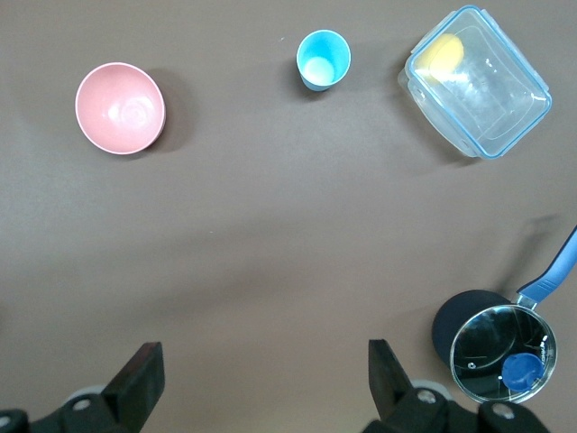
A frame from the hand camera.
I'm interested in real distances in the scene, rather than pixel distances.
Input: How far off is point (368, 53) from point (194, 215)? Tell me briefly.
Output: roughly 39.5 cm
Input: Please determine how far apart point (96, 57) and point (150, 194) are. Tell me briefly.
Output: Best guess: 23.6 cm.
Input: From this vantage point, how far off is point (480, 49)? Tell me briefly.
Output: It's roughly 52.7 cm from the lens.
